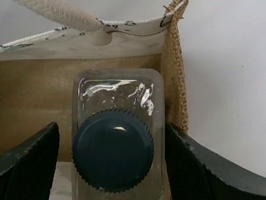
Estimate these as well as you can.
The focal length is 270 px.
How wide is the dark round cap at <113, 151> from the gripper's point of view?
3.5 cm.
